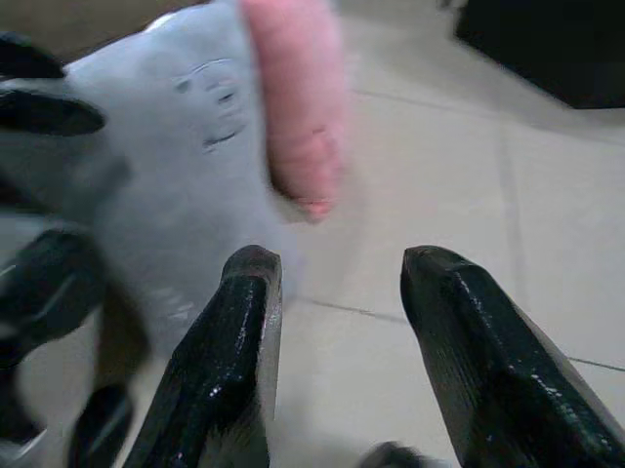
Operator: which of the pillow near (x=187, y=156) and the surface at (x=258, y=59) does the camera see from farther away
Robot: The surface at (x=258, y=59) sits farther back.
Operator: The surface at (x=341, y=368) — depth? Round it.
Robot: About 20 in from the camera.
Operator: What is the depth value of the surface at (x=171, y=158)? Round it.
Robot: Depth: 13 in.
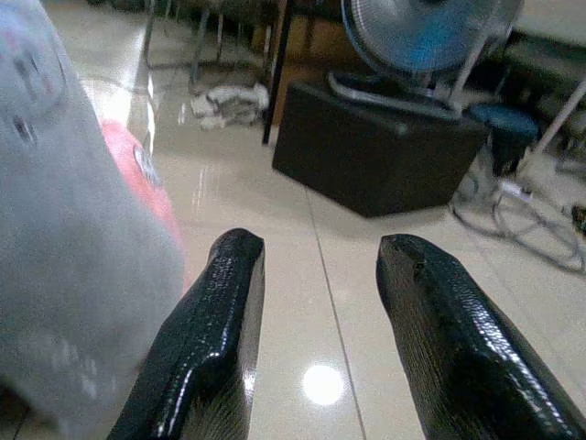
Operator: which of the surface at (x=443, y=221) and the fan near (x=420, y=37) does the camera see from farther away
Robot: The surface at (x=443, y=221) sits farther back.
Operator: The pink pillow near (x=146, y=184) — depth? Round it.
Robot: About 22 in from the camera.
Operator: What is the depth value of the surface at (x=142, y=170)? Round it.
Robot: Depth: 22 in.
